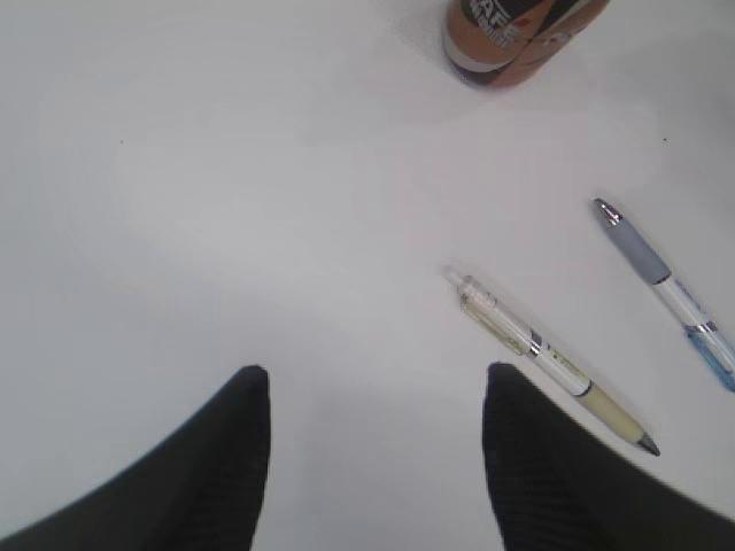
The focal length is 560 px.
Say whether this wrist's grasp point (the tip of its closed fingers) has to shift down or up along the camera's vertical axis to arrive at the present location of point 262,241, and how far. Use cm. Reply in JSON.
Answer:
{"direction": "up", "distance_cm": 3.9}

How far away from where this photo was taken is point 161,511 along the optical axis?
69mm

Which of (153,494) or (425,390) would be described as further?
(425,390)

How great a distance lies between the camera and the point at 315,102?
28.9 centimetres

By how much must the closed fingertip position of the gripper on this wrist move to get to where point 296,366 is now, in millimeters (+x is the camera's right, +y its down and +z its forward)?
(-37, 22, 157)

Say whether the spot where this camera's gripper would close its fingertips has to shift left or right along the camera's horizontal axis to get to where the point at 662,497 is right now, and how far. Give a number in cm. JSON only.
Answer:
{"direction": "right", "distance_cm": 3.5}

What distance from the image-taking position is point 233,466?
0.303 feet

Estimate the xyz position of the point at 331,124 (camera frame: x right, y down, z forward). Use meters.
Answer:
(-0.019, -0.068, 0.290)

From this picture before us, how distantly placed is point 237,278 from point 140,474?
20.1cm

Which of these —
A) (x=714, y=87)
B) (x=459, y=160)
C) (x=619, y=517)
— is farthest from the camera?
(x=714, y=87)

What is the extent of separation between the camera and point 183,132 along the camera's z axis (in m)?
0.277

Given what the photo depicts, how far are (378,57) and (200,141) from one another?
101 millimetres

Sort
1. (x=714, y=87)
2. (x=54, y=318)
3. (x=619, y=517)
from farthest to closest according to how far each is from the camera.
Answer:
(x=714, y=87)
(x=54, y=318)
(x=619, y=517)

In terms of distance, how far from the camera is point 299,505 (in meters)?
0.272

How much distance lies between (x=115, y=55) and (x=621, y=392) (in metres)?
0.309

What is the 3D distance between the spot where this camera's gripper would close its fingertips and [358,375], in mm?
164

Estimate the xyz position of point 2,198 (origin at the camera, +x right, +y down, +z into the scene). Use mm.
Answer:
(-167, -27, 262)

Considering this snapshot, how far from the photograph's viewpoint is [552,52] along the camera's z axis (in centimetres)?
26.1

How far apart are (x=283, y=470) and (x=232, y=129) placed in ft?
0.551

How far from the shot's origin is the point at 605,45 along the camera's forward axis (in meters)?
0.318

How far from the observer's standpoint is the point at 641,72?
1.052 feet

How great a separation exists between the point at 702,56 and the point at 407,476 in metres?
0.287

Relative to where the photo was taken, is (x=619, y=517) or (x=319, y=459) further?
(x=319, y=459)

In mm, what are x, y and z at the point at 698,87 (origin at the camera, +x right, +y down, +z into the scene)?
(189, -97, 326)

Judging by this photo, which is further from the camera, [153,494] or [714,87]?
[714,87]

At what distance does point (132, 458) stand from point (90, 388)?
0.038 m

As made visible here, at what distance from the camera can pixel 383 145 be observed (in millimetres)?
293
